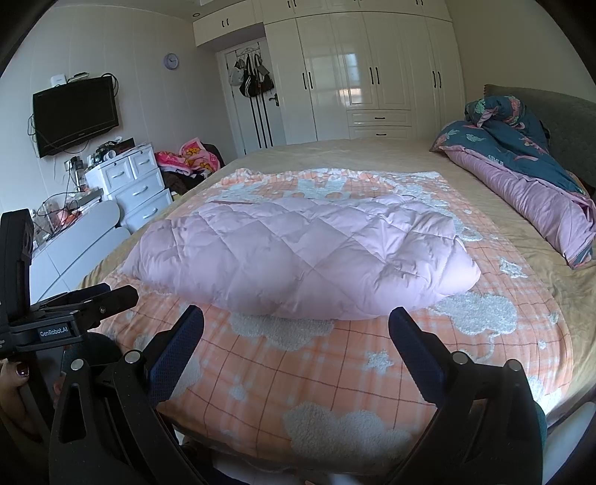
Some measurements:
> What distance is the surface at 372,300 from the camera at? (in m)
around 0.255 m
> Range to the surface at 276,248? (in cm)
around 31.8 cm
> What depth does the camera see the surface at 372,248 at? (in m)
around 0.305 m
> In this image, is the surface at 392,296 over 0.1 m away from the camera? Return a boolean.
true
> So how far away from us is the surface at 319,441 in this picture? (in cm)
around 16.0 cm
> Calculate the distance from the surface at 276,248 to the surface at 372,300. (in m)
around 0.147 m
